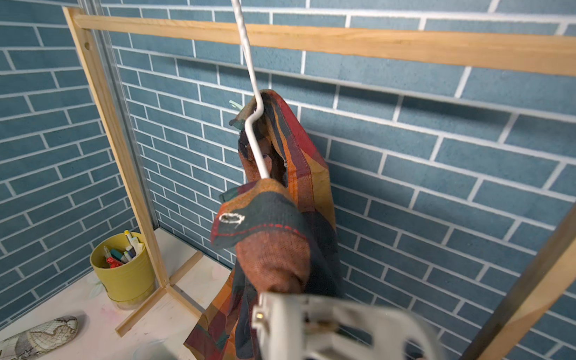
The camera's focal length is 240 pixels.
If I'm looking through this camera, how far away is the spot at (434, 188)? It's 14.6 inches away.
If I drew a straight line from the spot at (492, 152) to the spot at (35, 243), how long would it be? Just about 38.4 inches.
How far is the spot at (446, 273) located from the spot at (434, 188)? About 5.8 inches.
